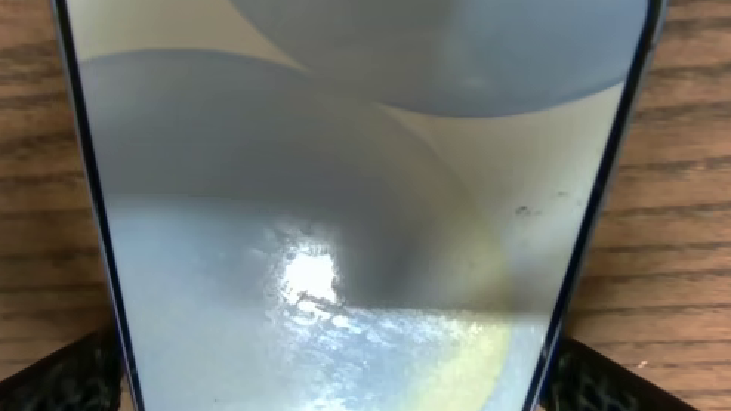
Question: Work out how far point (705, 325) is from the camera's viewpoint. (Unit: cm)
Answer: 9.5 cm

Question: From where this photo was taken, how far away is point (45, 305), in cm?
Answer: 8.7 cm

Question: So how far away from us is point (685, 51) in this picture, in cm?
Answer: 6.9 cm

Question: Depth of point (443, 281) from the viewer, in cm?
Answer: 8.1 cm

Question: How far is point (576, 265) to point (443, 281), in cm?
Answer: 2.2 cm

